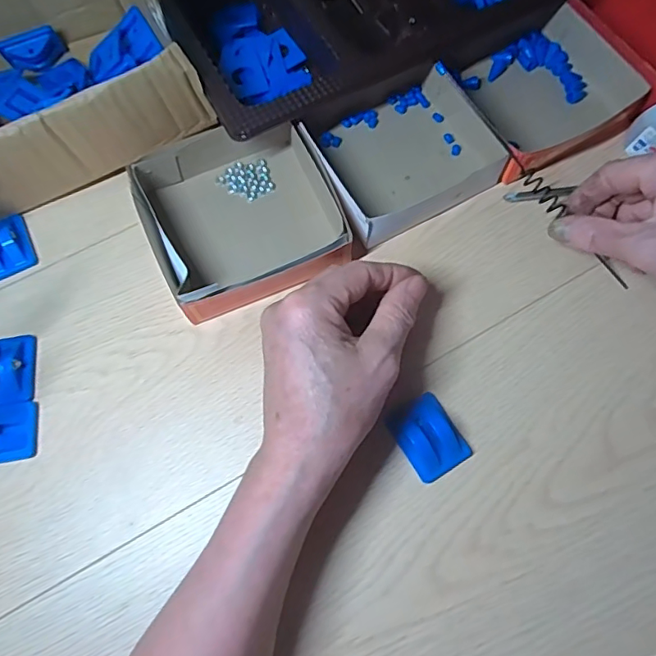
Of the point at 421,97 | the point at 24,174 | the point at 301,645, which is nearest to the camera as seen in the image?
the point at 301,645

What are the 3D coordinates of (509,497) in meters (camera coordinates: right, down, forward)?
(0.108, 0.100, 0.310)

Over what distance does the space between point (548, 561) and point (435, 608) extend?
7.0cm

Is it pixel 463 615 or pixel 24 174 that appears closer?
pixel 463 615

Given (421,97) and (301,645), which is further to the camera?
(421,97)

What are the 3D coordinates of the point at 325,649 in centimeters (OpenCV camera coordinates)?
(-0.1, 17.2, 28.8)

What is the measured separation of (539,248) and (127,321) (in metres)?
0.287

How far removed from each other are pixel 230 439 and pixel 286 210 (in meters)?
0.166

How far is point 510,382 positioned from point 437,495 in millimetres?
84

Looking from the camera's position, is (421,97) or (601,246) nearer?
(601,246)

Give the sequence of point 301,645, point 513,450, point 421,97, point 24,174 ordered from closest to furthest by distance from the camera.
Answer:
1. point 301,645
2. point 513,450
3. point 24,174
4. point 421,97

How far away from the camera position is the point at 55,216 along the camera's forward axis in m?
0.394

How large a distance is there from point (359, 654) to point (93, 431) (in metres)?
0.203

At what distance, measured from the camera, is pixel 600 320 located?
0.341m

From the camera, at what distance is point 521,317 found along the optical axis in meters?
0.343

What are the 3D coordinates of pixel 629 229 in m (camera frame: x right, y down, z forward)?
(0.179, -0.059, 0.303)

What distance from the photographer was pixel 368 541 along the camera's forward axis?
1.004 ft

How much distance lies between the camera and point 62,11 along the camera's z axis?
0.418 m

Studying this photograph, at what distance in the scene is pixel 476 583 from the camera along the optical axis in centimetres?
29.6

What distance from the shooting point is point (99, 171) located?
38.5 cm

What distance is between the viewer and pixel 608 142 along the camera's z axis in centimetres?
37.8

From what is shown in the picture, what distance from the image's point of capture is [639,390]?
0.327 meters

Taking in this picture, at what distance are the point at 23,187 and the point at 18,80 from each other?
10.0 centimetres
